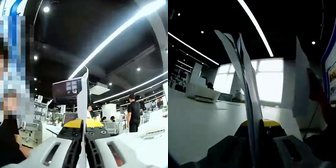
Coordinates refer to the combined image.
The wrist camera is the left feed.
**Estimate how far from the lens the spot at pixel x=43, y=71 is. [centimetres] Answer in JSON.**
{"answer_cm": 306.1}

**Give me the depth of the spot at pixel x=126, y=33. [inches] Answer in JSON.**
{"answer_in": 58.7}

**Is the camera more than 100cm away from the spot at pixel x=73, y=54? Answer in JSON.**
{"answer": true}

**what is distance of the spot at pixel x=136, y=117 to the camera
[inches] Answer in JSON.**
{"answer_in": 56.7}

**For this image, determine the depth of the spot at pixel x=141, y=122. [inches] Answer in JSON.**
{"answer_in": 64.5}

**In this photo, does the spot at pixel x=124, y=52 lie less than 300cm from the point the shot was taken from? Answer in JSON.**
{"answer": true}

